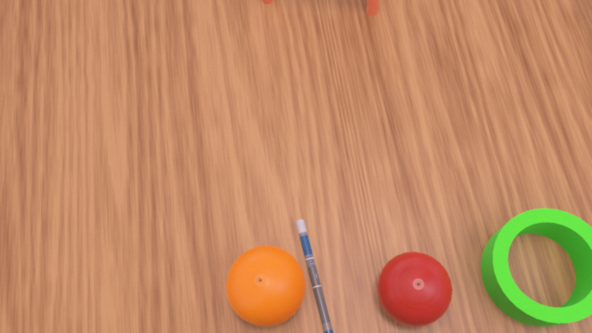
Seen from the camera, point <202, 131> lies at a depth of 615 mm.
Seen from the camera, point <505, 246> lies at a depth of 497 mm.
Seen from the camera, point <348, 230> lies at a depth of 563 mm.
